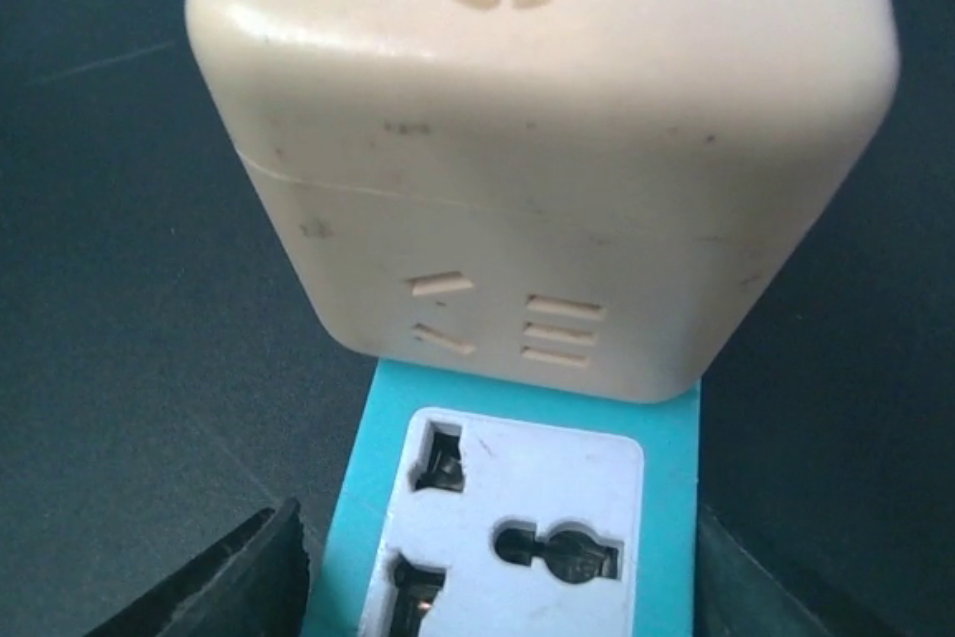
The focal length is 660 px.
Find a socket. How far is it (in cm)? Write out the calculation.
Pixel: (503, 579)
Endpoints: (384, 523), (636, 576)
Apparent span = sqrt((636 - 384)**2 + (576 - 523)**2) = 258 px
Actual span ~ 3.3 cm
Depth = focal length * actual span / apparent span = 660 * 3.3 / 258 = 8.4 cm
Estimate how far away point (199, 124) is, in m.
0.175
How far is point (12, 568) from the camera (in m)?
0.117
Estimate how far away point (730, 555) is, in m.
0.074
